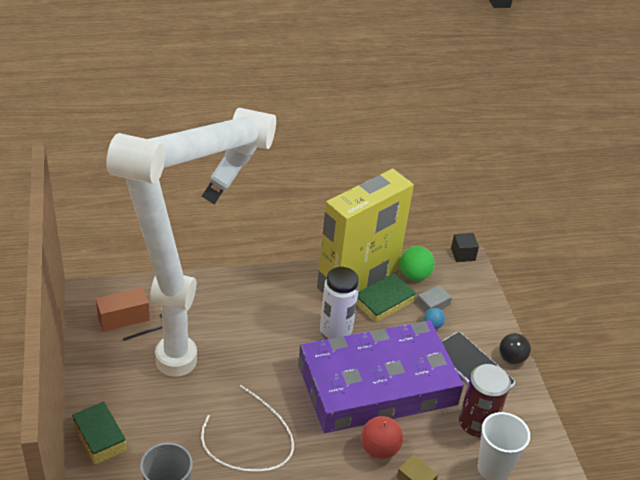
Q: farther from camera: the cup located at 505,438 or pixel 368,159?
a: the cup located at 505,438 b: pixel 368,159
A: b
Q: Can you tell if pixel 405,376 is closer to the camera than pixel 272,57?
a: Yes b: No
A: a
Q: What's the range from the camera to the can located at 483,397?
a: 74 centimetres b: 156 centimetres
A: b
